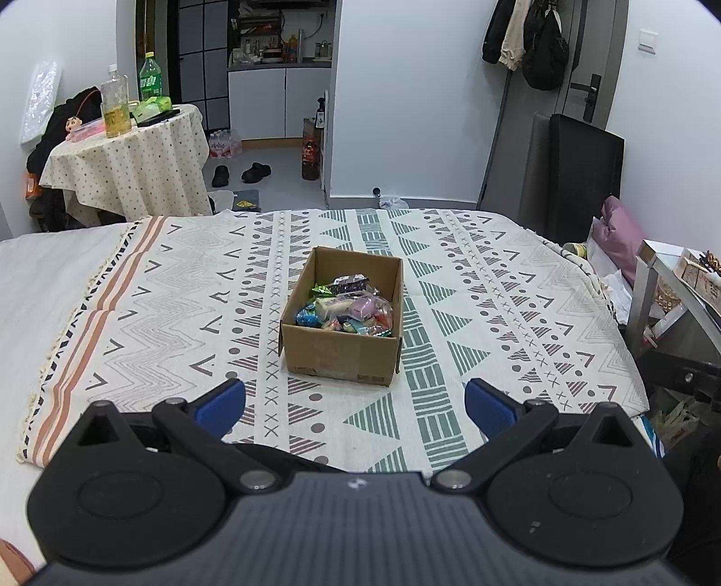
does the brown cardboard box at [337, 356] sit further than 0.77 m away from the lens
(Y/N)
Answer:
N
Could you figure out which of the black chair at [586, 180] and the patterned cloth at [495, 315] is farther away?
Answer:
the black chair
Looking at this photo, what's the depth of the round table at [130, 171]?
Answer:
~0.749 m
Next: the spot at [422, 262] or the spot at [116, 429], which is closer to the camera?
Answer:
the spot at [116, 429]
